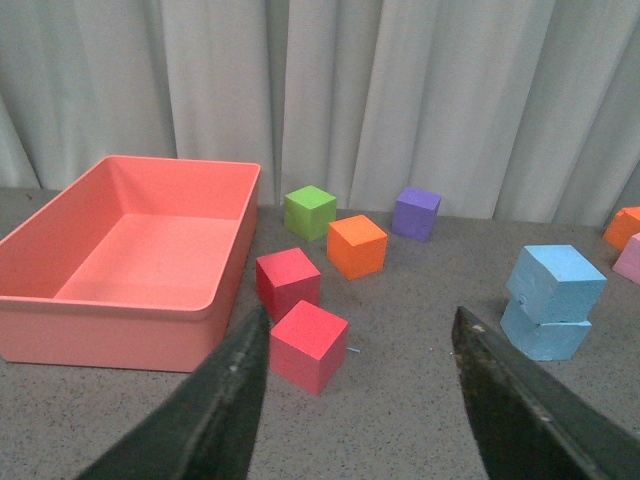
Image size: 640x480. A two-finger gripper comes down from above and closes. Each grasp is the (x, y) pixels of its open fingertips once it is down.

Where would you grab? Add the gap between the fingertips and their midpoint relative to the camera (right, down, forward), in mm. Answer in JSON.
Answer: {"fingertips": [[268, 361], [351, 342]], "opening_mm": 89, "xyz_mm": [-8, 108, 409]}

